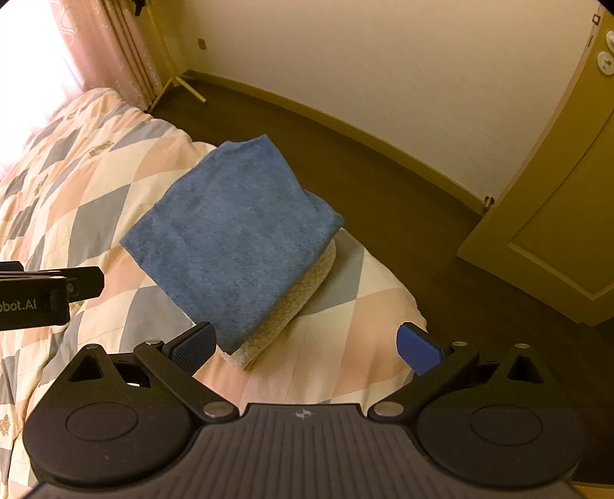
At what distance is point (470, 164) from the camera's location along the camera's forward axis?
104.4cm

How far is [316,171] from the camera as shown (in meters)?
1.322

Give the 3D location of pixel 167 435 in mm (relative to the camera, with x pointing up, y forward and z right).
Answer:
(-35, 44, -27)

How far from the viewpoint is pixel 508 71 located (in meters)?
0.613

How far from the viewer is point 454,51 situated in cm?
69.7

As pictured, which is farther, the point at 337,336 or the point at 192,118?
the point at 192,118

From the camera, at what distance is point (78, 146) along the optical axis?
2.036 feet

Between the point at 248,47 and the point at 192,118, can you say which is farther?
the point at 192,118

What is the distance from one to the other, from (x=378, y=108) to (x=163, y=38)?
146.7cm

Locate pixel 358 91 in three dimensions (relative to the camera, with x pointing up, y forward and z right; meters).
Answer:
(0.763, 1.135, 0.248)

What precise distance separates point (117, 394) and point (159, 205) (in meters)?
0.385

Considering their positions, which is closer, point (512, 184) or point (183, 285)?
point (183, 285)

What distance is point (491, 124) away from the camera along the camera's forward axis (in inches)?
32.44

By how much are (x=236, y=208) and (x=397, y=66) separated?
3.232 feet

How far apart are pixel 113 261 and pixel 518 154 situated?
1313mm

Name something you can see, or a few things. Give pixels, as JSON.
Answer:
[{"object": "yellow door", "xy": [557, 230]}]

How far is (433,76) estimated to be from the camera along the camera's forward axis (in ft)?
2.751

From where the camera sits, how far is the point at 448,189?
1209 millimetres
